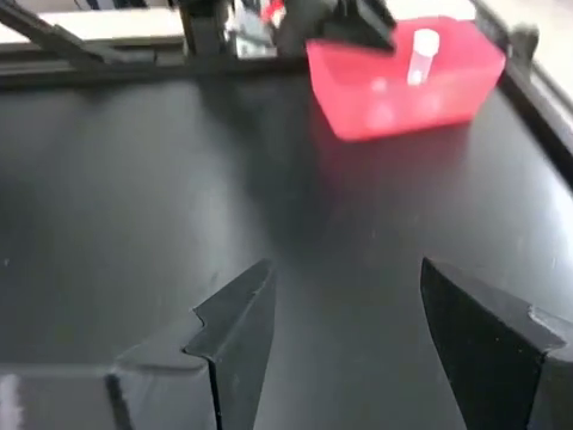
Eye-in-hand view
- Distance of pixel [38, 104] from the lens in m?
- Roughly 0.465 metres.
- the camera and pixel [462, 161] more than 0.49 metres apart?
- No
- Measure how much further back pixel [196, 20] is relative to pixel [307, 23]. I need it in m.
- 0.178 metres farther.
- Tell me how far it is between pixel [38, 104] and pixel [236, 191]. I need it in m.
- They're about 0.273 metres apart.
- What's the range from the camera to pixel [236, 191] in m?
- 0.371 metres from the camera.
